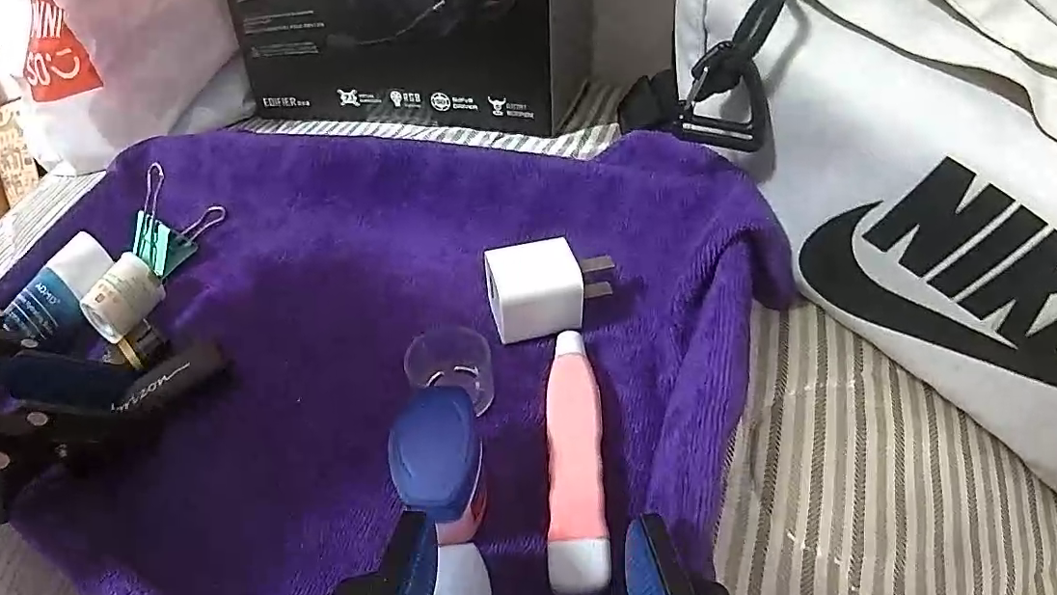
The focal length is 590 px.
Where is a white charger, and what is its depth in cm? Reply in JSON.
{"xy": [537, 285], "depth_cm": 19.0}
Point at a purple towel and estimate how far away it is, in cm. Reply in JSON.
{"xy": [216, 542], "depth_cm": 16.2}
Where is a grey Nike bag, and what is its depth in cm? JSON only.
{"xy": [955, 155], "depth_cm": 13.1}
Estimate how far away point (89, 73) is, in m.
0.25
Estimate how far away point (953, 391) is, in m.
0.17
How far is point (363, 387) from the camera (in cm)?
19.8
